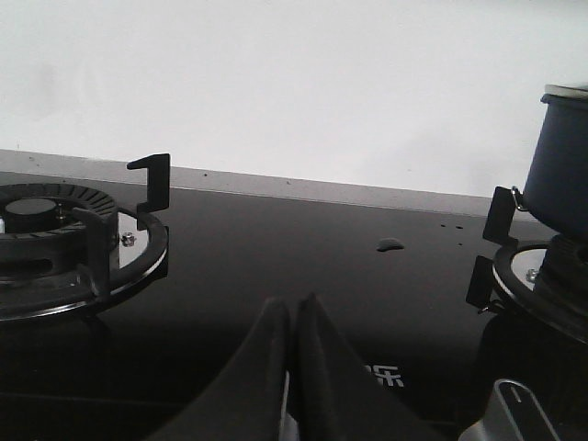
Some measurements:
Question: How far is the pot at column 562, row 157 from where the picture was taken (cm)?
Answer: The camera is separated from the pot at column 562, row 157 by 29.9 cm.

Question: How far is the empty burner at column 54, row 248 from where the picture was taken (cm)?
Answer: The camera is separated from the empty burner at column 54, row 248 by 28.2 cm.

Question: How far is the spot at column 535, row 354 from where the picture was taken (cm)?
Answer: The camera is separated from the spot at column 535, row 354 by 27.5 cm.

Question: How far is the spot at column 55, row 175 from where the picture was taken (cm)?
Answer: The camera is separated from the spot at column 55, row 175 by 49.6 cm.

